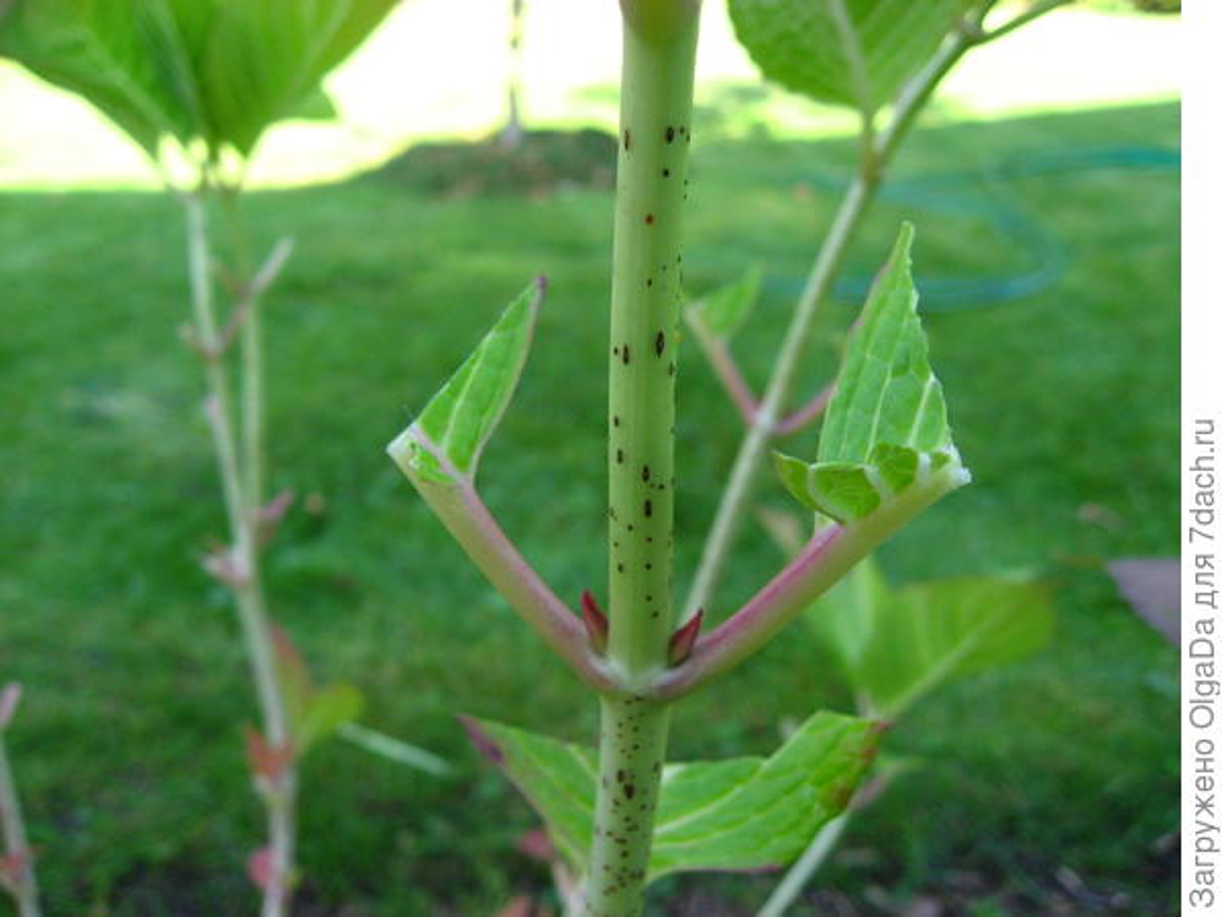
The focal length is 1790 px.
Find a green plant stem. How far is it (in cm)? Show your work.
Position in the image: (807, 320)
Endpoints: (685, 618), (958, 31)
Span in pixels = √((958 - 685)² + (618 - 31)²) = 647 px
Physical span ≈ 14.0 cm
Depth = focal length · physical span / span in pixels = 1790 · 14.0 / 647 = 38.7 cm
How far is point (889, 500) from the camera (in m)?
0.262
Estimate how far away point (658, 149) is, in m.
0.249
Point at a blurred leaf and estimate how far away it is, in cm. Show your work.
Position in the image: (699, 795)
Endpoints: (475, 742), (850, 795)
Span in pixels = √((850 - 475)² + (795 - 742)²) = 379 px
Physical span ≈ 6.5 cm
Depth = focal length · physical span / span in pixels = 1790 · 6.5 / 379 = 30.7 cm
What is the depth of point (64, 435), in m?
1.254
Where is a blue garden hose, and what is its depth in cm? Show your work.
Position in the image: (994, 212)
Endpoints: (779, 286), (1178, 155)
Span in pixels = √((1178 - 779)² + (286 - 155)²) = 420 px
Physical span ≈ 44.8 cm
Depth = focal length · physical span / span in pixels = 1790 · 44.8 / 420 = 190.9 cm
